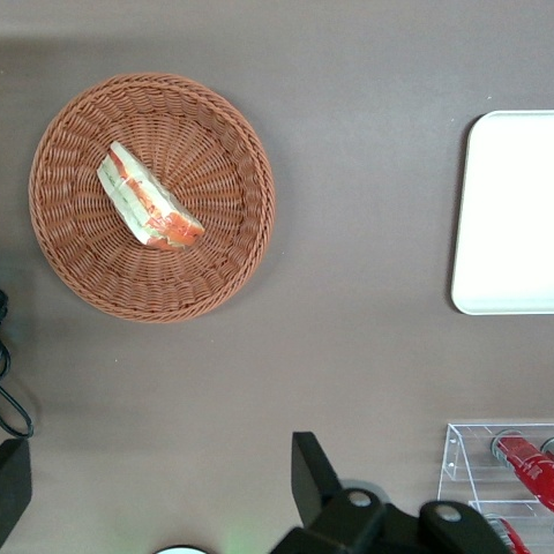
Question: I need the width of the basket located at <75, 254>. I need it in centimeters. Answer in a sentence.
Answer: The basket located at <75, 254> is approximately 29.1 cm in width.

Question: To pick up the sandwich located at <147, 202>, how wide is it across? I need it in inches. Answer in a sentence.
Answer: The sandwich located at <147, 202> has a width of 2.2 in.

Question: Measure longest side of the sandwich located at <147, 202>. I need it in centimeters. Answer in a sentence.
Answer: The real-world length of the sandwich located at <147, 202> comes to approximately 14.2 cm.

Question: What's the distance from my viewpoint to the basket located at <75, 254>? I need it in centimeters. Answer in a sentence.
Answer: The basket located at <75, 254> sits 57.0 cm from the camera.

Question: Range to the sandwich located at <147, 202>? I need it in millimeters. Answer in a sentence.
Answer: In camera coordinates, the sandwich located at <147, 202> has a depth of 475 mm.

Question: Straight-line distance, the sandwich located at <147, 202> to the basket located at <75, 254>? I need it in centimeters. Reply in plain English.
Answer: Straight-line distance, the sandwich located at <147, 202> to the basket located at <75, 254>: 15.2 cm.

